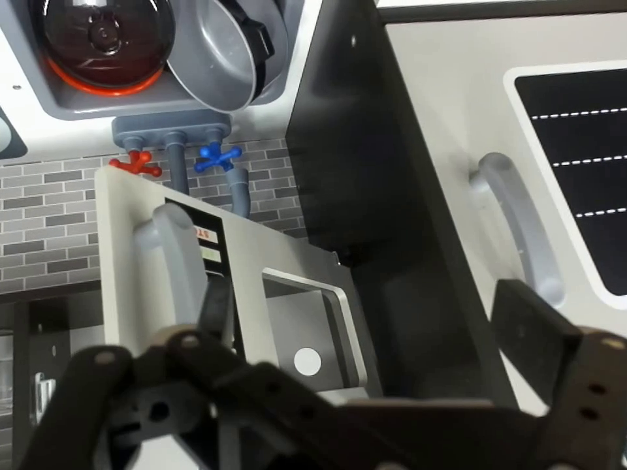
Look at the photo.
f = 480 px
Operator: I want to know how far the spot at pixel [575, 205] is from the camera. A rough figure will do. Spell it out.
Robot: Three hundred twenty-five millimetres
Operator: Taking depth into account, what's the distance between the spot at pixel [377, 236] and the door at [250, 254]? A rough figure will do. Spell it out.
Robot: One hundred nineteen millimetres
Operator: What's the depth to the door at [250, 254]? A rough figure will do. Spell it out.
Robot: Three hundred eleven millimetres
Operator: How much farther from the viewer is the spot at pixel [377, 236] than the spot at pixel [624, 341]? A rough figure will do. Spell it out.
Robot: Two hundred sixty-four millimetres
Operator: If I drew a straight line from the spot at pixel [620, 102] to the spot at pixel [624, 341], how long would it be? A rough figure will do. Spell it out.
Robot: Three hundred fifteen millimetres
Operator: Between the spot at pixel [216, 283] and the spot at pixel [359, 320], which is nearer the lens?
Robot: The spot at pixel [216, 283]
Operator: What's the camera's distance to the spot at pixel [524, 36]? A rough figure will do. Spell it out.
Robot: Three hundred seventy-eight millimetres
